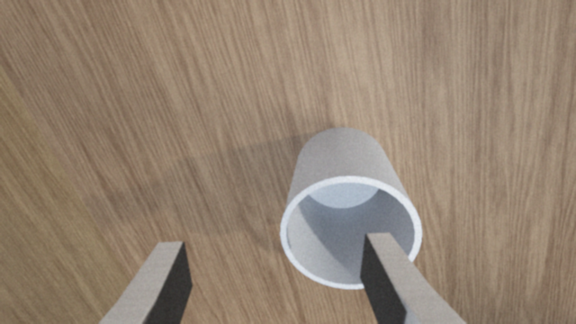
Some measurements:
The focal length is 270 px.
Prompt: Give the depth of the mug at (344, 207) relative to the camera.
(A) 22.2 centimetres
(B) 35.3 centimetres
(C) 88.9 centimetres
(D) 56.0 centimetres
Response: A

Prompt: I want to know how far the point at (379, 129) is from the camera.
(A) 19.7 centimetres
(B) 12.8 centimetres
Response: A

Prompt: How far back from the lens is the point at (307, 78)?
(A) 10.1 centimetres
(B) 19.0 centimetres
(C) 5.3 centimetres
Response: B

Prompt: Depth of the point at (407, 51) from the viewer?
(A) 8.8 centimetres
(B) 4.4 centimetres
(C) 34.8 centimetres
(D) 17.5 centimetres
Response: D

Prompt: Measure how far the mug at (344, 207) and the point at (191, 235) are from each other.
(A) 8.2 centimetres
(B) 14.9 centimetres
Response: B

